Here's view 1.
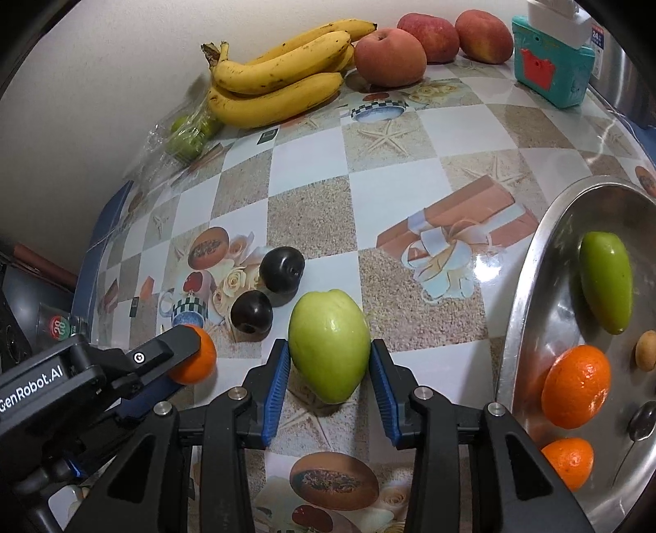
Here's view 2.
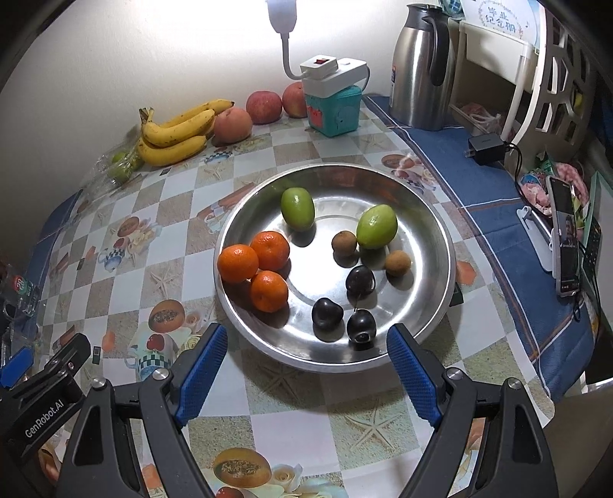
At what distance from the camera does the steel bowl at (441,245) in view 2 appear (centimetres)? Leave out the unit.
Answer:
20.3
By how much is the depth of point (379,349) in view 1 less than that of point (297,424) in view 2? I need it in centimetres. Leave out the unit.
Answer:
5.3
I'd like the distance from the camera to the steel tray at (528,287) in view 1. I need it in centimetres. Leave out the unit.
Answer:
7.8
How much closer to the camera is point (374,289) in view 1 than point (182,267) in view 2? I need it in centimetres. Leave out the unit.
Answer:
11.5
